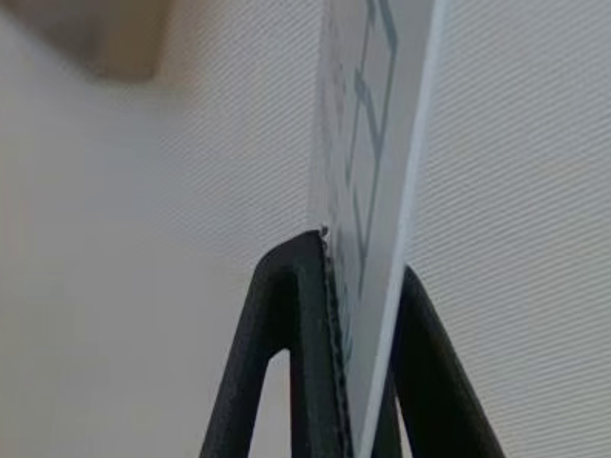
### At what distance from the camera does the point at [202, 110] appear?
Approximately 0.282 m.

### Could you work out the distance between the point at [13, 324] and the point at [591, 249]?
Approximately 0.255 m.

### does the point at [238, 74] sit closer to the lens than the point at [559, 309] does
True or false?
False.

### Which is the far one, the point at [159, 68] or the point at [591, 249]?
The point at [159, 68].

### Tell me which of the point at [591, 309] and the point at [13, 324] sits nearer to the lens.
The point at [591, 309].

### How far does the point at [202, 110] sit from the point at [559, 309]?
Approximately 0.114 m.

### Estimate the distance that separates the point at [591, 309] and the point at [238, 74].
Approximately 0.110 m.

